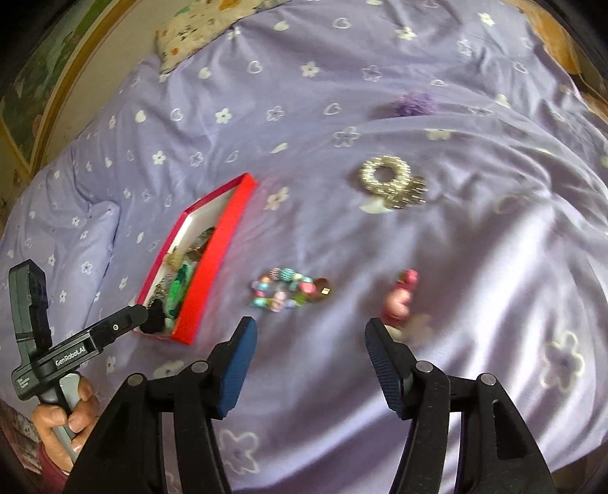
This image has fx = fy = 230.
Find the depth of point (401, 325). [cm] A rough figure will do. 14 centimeters
Identify the one closer to the camera: point (457, 199) or point (343, 133). point (457, 199)
Please determine how far apart point (374, 90) and point (401, 325) are. [cm] A rough figure will do. 47 centimeters
Distance, point (205, 363) to point (457, 199)? [cm] A rough figure will do. 23 centimeters
For this image, determine the depth of point (205, 363). [cm] A rough figure will do. 8 centimeters
